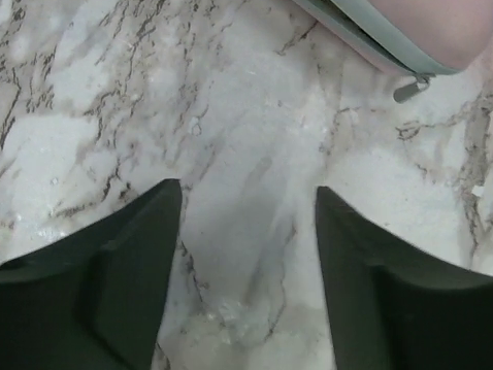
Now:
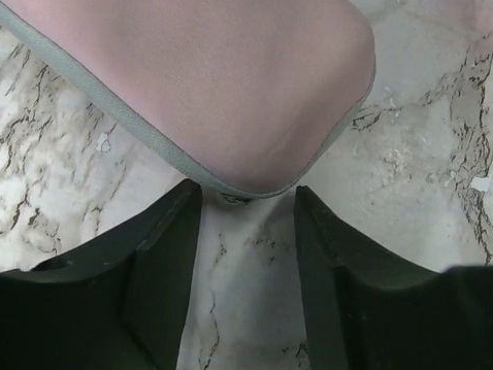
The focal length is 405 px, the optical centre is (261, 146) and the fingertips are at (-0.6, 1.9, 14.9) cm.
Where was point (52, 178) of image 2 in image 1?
[143, 155]
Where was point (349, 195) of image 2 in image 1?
[391, 191]
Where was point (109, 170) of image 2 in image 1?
[199, 153]
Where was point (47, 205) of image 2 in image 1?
[138, 181]
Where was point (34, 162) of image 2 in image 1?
[125, 137]
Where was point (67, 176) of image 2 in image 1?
[158, 155]
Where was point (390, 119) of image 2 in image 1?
[425, 133]
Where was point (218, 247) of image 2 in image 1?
[290, 230]
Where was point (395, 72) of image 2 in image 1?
[434, 96]
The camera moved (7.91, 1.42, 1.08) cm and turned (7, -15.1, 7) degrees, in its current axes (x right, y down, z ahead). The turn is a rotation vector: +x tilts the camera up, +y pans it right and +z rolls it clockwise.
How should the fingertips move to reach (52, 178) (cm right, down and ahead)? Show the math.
Match in image 1: (143, 155)
Lens distortion: small
With the camera's turn undone = (143, 155) rotated by (-7, 15.1, -7) degrees = (257, 211)
Parallax in x = 257 - 52 = 205 px
Pixels from centre = 257 - 261 = -4 px
Depth = (focal length * move right - pixels from centre * move ahead) / parallax = (405 * 7.91 - (-4) * 1.08) / 205 = (3203.55 - (-4.32)) / 205 = 3207.87 / 205 = 15.6 cm
Right of the camera = (x - centre x) * depth / focal length = (52 - 261) * 15.6 / 405 = -8.1 cm
Down from the camera = (y - centre y) * depth / focal length = (178 - 146) * 15.6 / 405 = 1.2 cm
Offset = (right, down, depth) - fingertips = (-8.1, 1.2, 15.6) - (-0.6, 1.9, 14.9) = (-7.5, -0.7, 0.7) cm
Would closing now pinch that exact spot? no
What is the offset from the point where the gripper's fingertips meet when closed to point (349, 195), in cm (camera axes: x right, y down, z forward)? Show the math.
Match in image 1: (391, 191)
Lens distortion: small
With the camera's turn undone = (391, 191) rotated by (-7, 15.1, -7) degrees = (536, 226)
Parallax in x = 536 - 349 = 187 px
Pixels from centre = 536 - 261 = 275 px
Depth = (focal length * move right - pixels from centre * move ahead) / parallax = (405 * 7.91 - 275 * 1.08) / 187 = (3203.55 - 297) / 187 = 2906.55 / 187 = 15.5 cm
Right of the camera = (x - centre x) * depth / focal length = (349 - 261) * 15.5 / 405 = 3.4 cm
Down from the camera = (y - centre y) * depth / focal length = (195 - 146) * 15.5 / 405 = 1.9 cm
Offset = (right, down, depth) - fingertips = (3.4, 1.9, 15.5) - (-0.6, 1.9, 14.9) = (4.0, 0.0, 0.6) cm
Would closing now pinch that exact spot? maybe
